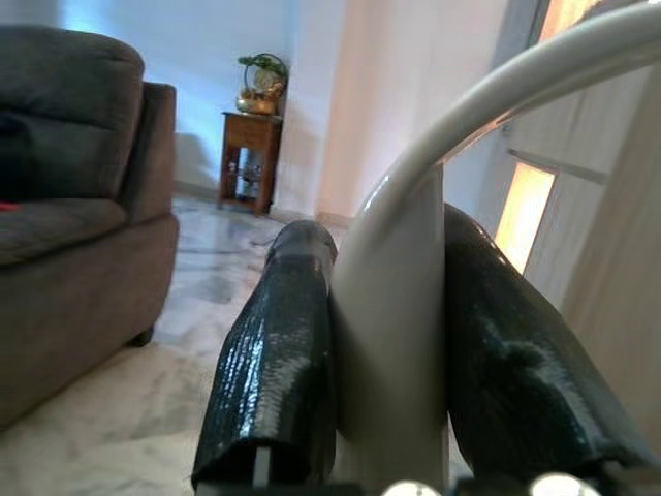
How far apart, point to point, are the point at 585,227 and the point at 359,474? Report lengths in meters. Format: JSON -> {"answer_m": 1.088}
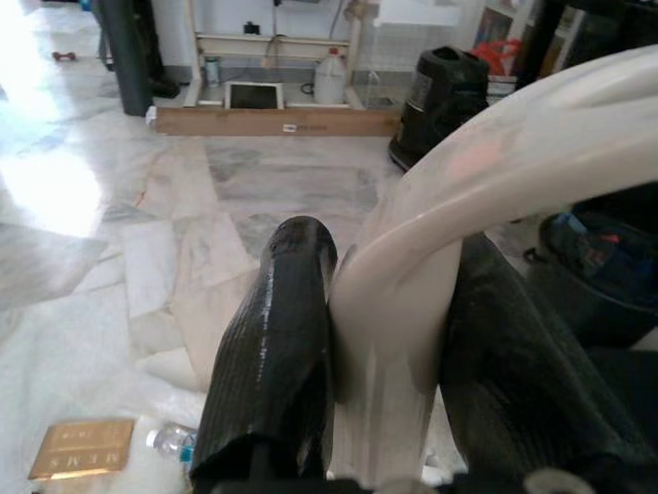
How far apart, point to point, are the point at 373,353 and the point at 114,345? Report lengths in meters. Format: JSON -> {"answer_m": 0.945}
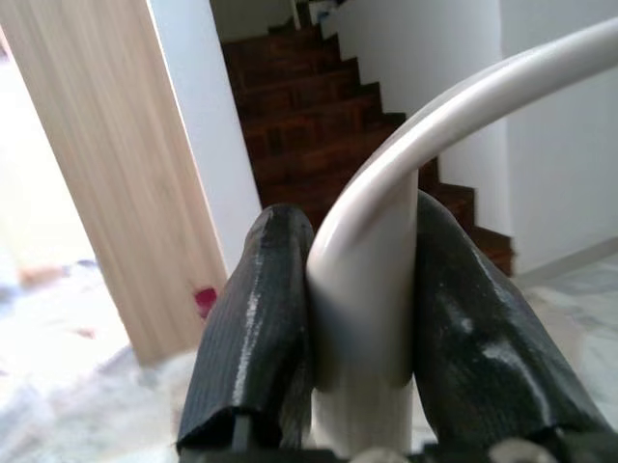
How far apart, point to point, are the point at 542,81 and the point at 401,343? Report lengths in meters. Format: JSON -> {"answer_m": 0.068}
